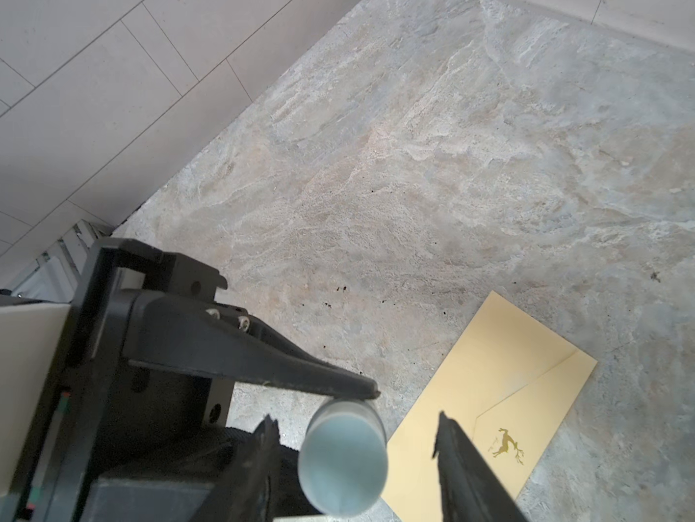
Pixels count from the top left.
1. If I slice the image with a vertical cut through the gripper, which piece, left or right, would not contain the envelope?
left
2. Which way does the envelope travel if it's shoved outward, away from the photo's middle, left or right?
right
